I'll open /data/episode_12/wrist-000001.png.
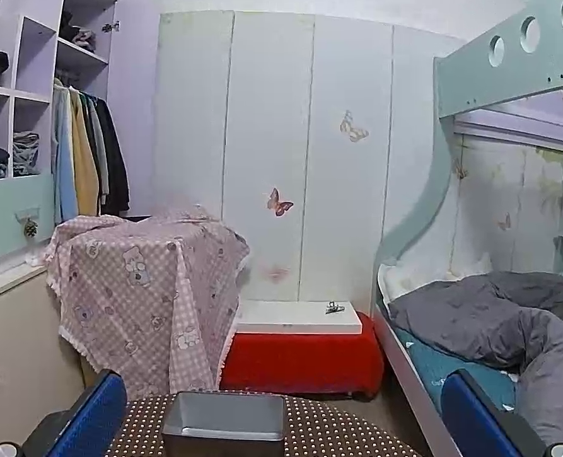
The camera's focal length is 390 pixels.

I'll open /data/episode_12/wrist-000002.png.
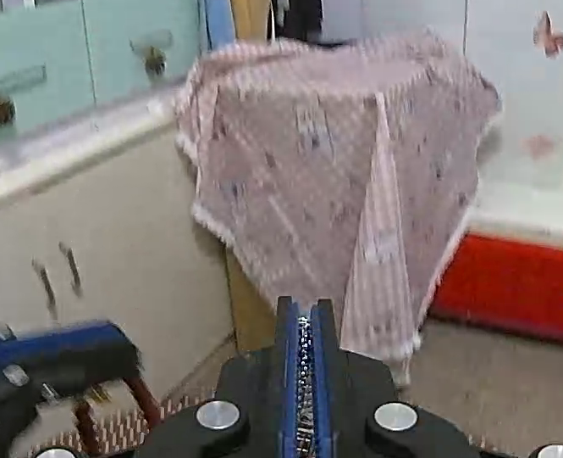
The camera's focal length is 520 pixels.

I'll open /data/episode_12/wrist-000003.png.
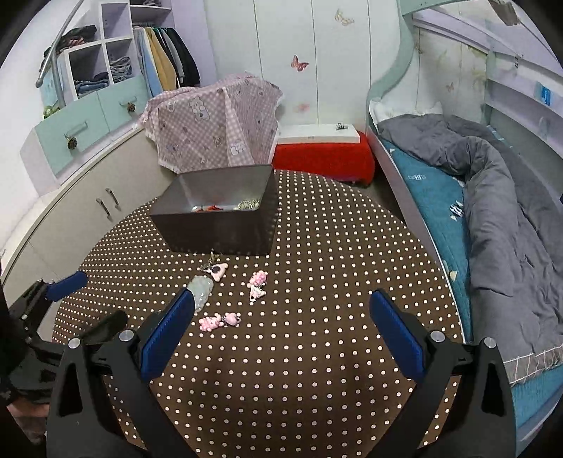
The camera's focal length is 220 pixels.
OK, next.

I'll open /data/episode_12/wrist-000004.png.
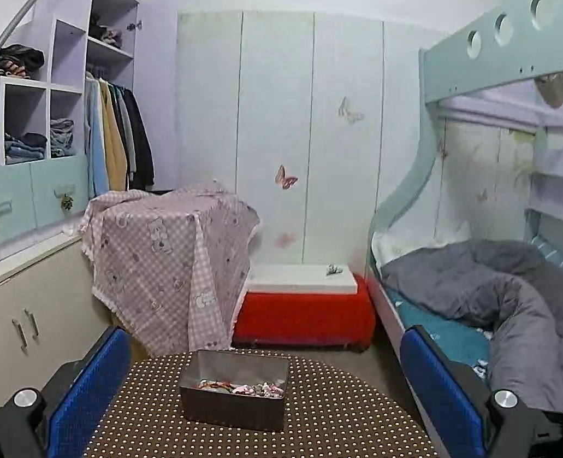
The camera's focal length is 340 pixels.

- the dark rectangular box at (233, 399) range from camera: 0.4 m
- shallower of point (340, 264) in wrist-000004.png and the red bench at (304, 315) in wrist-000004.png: the red bench at (304, 315) in wrist-000004.png
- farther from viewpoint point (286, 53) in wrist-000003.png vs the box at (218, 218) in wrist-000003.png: point (286, 53) in wrist-000003.png
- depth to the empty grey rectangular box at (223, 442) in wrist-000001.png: 0.4 m
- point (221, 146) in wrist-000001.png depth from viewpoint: 1.9 m
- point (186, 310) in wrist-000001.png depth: 1.2 m
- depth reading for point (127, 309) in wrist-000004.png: 1.2 m
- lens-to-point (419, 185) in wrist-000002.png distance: 1.2 m
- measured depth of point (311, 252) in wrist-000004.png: 2.0 m
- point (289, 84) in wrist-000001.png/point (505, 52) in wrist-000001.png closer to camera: point (505, 52) in wrist-000001.png
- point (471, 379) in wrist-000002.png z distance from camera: 1.4 m
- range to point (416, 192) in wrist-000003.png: 0.8 m
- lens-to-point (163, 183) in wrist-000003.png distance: 1.1 m
